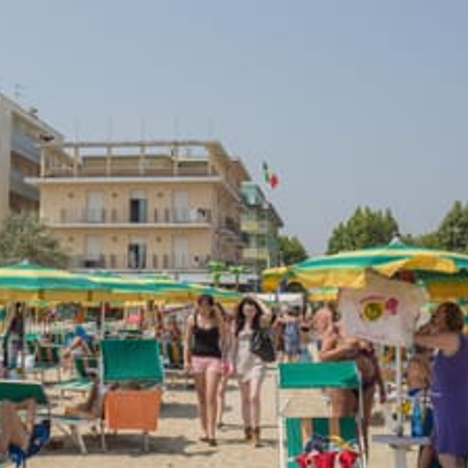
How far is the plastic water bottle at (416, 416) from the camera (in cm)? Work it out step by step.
Endpoints: (416, 395), (416, 437)
Physical span ≈ 34.8 cm
Span in pixels = 437 − 395 = 42 px
Focal length ≈ 930 px
Depth = focal length × physical span ÷ span in pixels = 930 × 34.8 ÷ 42 = 770.6 cm
